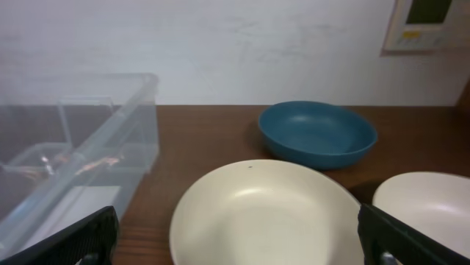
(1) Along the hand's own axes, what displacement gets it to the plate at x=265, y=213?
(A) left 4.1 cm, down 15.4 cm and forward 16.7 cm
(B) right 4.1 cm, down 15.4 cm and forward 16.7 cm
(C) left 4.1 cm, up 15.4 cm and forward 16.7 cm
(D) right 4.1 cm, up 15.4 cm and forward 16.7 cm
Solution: B
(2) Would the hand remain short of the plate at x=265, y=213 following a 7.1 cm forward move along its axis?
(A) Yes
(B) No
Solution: A
